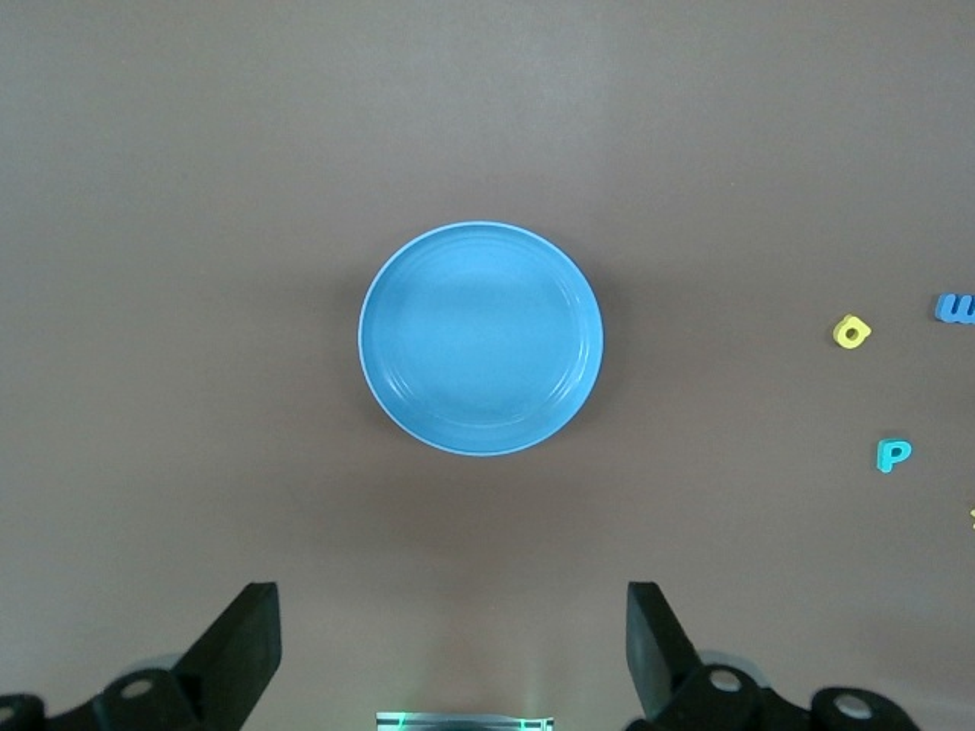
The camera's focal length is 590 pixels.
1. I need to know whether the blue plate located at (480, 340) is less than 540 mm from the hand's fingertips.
Yes
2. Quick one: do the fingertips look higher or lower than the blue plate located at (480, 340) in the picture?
Lower
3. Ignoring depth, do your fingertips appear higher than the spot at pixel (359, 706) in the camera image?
Yes
